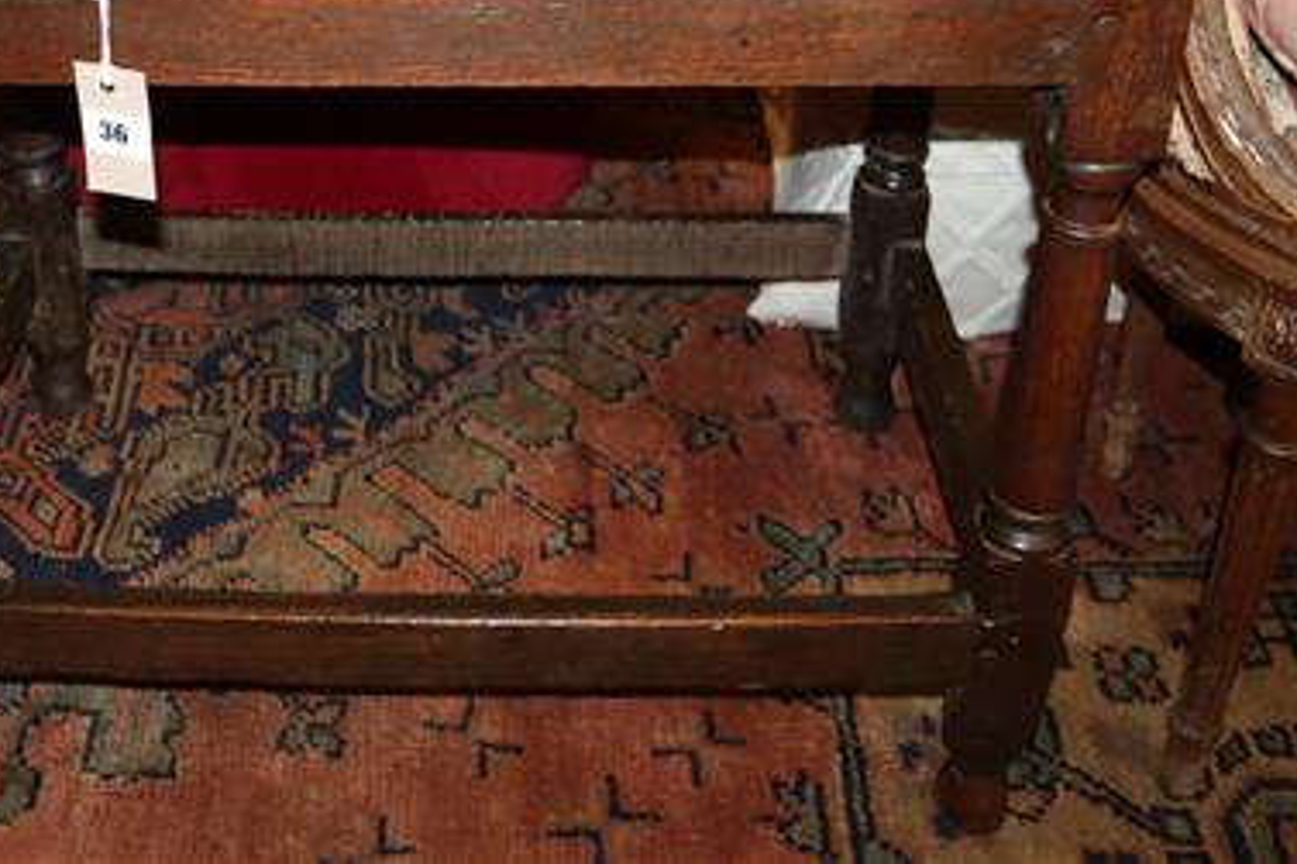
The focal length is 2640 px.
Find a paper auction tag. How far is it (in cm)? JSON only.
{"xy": [118, 132], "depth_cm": 123.3}
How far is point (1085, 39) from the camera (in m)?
1.213
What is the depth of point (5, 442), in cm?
182.3
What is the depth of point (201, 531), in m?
1.719
